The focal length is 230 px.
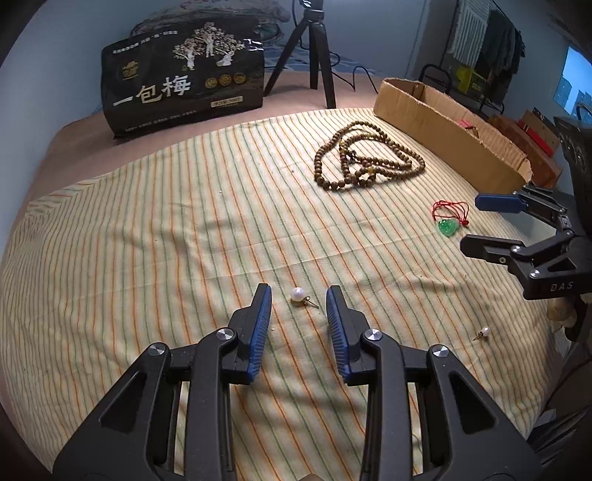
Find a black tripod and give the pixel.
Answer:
(315,48)

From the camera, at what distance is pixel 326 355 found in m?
0.115

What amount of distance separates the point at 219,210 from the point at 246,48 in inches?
9.79

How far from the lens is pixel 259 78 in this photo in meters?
0.266

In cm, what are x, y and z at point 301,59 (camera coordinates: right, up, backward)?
(1.9, 64.6, -66.5)

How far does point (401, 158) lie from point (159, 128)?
1.053 ft

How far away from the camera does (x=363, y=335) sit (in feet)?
0.249

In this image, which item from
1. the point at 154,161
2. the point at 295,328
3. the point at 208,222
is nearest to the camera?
the point at 295,328

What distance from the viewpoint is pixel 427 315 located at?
0.433ft

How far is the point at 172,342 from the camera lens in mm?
108

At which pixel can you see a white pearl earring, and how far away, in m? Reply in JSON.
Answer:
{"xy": [298, 295], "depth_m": 0.135}

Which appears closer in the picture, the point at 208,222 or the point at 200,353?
the point at 200,353

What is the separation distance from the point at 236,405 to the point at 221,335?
2.33 inches

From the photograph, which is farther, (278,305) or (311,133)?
(311,133)

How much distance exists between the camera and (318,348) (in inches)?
4.62

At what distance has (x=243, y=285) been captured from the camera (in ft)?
0.448

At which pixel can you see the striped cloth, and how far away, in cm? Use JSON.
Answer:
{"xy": [148, 241], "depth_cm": 14.6}

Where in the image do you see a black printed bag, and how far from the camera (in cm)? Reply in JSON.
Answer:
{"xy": [185, 81], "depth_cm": 22.4}

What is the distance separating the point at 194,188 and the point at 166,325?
11.8 cm

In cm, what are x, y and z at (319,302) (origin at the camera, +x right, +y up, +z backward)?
(1.4, -4.2, -13.4)

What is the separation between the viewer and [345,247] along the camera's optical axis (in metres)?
0.160
